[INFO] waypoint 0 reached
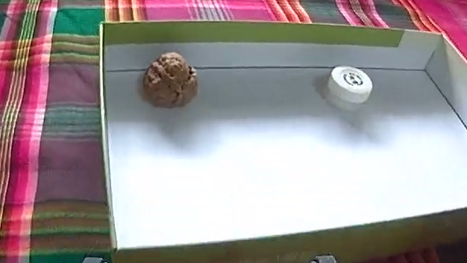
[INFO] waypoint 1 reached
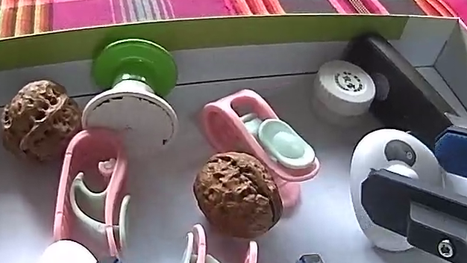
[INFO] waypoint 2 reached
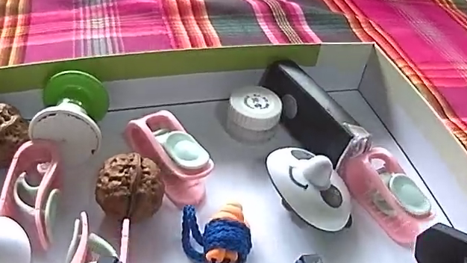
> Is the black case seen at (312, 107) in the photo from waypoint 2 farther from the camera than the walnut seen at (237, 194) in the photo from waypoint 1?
yes
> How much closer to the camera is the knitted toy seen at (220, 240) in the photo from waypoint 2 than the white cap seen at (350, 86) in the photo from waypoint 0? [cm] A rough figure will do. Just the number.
9
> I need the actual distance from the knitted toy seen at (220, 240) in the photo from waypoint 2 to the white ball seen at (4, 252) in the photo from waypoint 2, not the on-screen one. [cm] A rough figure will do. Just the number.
8
